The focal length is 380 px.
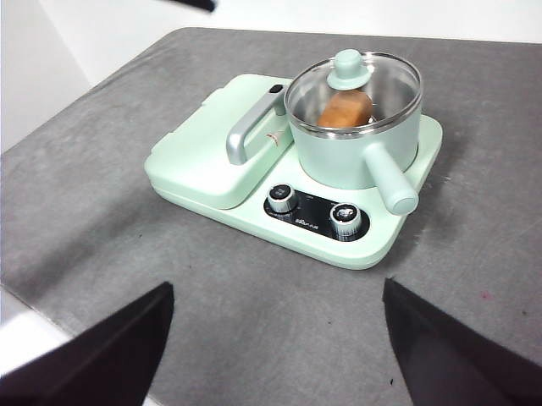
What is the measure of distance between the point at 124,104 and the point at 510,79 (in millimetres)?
750

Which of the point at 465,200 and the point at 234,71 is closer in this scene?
the point at 465,200

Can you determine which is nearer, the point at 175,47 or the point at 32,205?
the point at 32,205

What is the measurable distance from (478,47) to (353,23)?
0.261m

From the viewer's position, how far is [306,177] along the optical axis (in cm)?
49.4

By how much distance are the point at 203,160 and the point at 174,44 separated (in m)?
0.654

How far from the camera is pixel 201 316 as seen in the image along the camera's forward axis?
450mm

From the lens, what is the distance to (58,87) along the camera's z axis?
1.475 meters

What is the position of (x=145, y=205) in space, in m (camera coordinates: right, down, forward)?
(-0.210, 0.005, 0.606)

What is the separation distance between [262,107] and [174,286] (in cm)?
25.7

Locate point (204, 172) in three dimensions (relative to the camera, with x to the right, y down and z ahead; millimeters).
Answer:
(-94, -37, 492)

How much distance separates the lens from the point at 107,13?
1.224 metres

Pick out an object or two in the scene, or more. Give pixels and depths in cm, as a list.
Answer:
- small steamer (351, 152): 41.8 cm
- lid (355, 85): 42.5 cm
- potato (346, 111): 43.3 cm

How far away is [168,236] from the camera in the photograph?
1.802ft

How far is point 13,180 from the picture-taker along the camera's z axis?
73.2cm

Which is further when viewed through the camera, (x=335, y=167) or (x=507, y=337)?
(x=335, y=167)

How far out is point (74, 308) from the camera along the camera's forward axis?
19.66 inches

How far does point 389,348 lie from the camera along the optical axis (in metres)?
0.382
